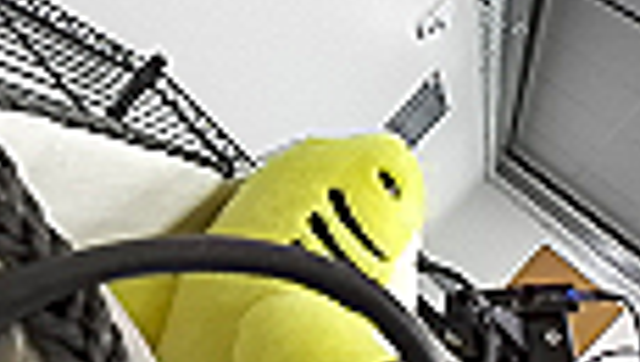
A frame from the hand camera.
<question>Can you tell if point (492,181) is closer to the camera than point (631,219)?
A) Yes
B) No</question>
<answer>B</answer>
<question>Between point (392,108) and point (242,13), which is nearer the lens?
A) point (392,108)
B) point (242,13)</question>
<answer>B</answer>
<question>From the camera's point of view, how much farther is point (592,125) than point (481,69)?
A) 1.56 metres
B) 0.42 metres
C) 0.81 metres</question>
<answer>C</answer>
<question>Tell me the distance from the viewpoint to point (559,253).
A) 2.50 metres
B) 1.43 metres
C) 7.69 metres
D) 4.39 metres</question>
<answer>D</answer>
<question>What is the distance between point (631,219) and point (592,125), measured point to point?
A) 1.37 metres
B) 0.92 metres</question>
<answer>A</answer>
